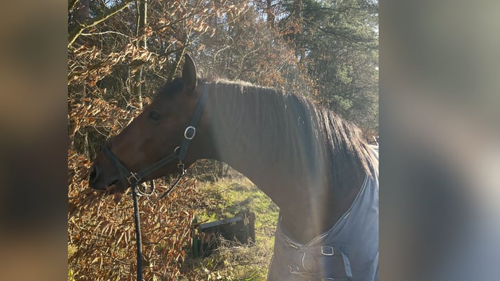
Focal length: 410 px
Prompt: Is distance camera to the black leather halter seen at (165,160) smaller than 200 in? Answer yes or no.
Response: Yes

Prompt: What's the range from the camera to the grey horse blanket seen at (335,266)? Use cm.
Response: Relative to the camera, the grey horse blanket seen at (335,266) sits at a depth of 173.2 cm.

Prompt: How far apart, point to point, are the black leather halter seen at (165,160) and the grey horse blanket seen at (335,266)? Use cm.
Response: A straight line from the black leather halter seen at (165,160) to the grey horse blanket seen at (335,266) would be 85.1 cm long.

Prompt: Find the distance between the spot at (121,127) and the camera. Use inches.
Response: The spot at (121,127) sits 69.7 in from the camera.

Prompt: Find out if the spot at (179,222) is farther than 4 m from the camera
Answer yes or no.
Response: No

